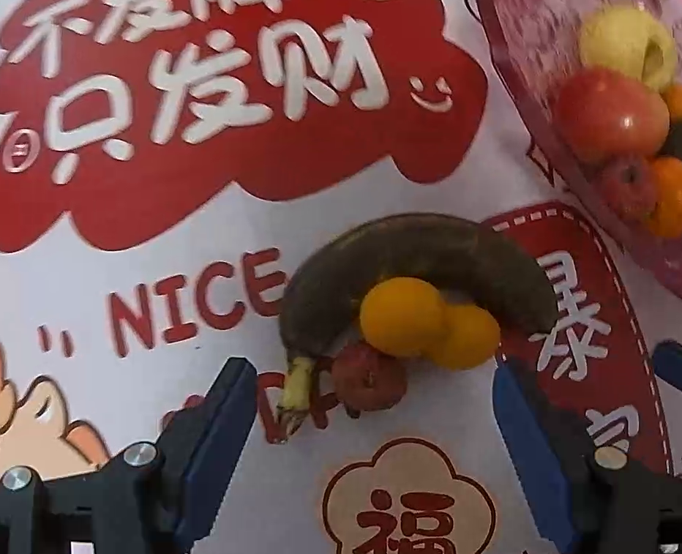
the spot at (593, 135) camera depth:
19.6 centimeters
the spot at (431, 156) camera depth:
23.5 centimeters
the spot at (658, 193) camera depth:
17.7 centimeters
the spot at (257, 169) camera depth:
22.5 centimeters
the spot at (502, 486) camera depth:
19.6 centimeters
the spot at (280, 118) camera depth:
23.3 centimeters
